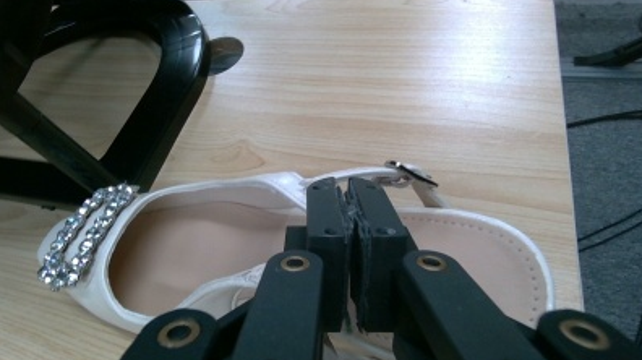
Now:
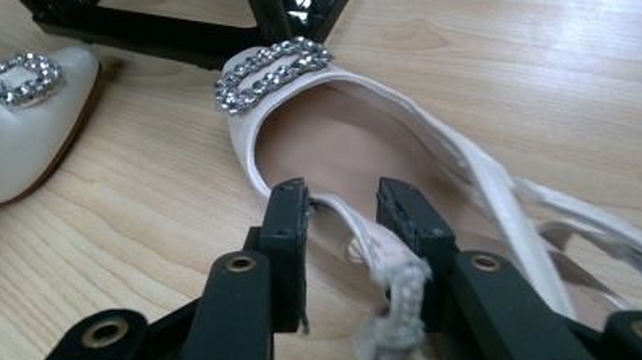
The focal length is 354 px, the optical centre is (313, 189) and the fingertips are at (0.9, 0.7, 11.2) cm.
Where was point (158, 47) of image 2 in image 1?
out of view
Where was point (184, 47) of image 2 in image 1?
[22, 192]
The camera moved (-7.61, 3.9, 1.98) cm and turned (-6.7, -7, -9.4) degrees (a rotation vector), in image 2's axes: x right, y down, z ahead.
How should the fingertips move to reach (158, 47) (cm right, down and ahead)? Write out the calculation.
Same point in image 1: out of view, so can't triangulate
Depth by eye: about 24.9 cm
Right of the camera = (x - centre x) * depth / focal length = (158 - 313) * 24.9 / 354 = -10.9 cm
Down from the camera = (y - centre y) * depth / focal length = (47 - 189) * 24.9 / 354 = -10.0 cm
Offset = (right, down, depth) - fingertips = (-10.9, -10.0, 24.9) - (0.9, 0.7, 11.2) = (-11.8, -10.7, 13.7) cm
Between the fingers? no
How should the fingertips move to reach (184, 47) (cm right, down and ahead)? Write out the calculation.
Same point in image 1: (22, 192)
Lens distortion: small
With the camera's turn undone = (22, 192) rotated by (6.7, 7, 9.4) degrees = (91, 111)
Disparity in x = 91 - 184 = -93 px
Pixels from centre = 91 - 313 = -222 px
Depth = (focal length * move right - pixels from centre * move ahead) / disparity = (354 * (-7.61) - (-222) * 1.98) / (-93) = (-2693.94 - (-439.56)) / (-93) = -2254.38 / (-93) = 24.2 cm
Right of the camera = (x - centre x) * depth / focal length = (184 - 313) * 24.2 / 354 = -8.8 cm
Down from the camera = (y - centre y) * depth / focal length = (47 - 189) * 24.2 / 354 = -9.7 cm
Offset = (right, down, depth) - fingertips = (-8.8, -9.7, 24.2) - (0.9, 0.7, 11.2) = (-9.7, -10.4, 13.0) cm
Between the fingers? no
